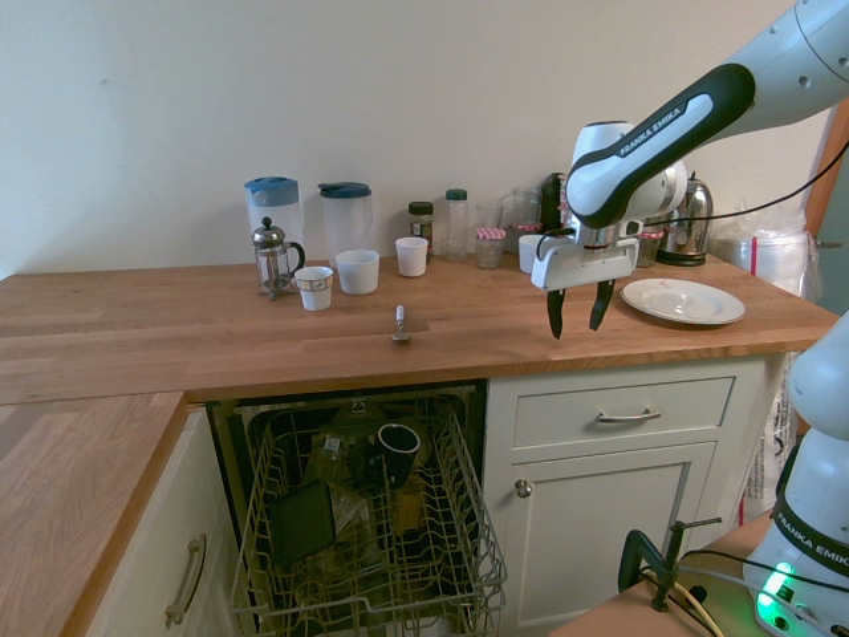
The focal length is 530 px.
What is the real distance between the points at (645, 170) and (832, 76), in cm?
18.6
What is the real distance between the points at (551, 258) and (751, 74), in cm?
35.1
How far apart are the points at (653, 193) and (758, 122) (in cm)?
15.3
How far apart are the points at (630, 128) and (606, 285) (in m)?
0.26
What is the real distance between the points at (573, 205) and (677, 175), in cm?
14.8
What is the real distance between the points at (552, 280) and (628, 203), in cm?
19.6
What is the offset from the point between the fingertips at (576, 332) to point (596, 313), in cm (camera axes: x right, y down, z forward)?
3.6, -3.3, 0.3
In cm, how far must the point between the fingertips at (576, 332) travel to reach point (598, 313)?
5.1
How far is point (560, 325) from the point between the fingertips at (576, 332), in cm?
5.4
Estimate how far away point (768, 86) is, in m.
0.54
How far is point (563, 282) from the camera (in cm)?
85.7
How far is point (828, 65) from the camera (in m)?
0.51
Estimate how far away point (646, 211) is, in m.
0.72
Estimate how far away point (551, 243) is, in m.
0.83
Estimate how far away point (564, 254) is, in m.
0.84
